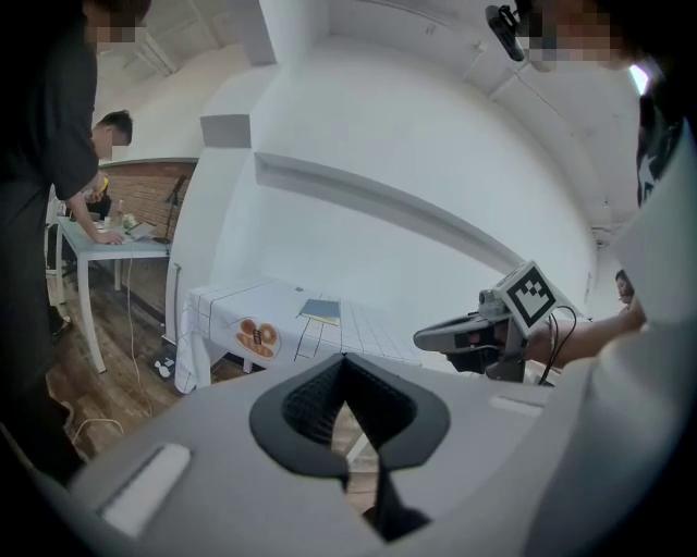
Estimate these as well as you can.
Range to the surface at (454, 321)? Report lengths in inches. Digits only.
9.0

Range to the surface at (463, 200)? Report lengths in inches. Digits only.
34.8

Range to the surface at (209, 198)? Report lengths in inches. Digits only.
29.6

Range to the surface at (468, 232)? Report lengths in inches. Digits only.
41.3

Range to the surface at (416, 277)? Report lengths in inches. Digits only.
42.7

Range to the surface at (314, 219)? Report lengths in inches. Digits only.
39.1

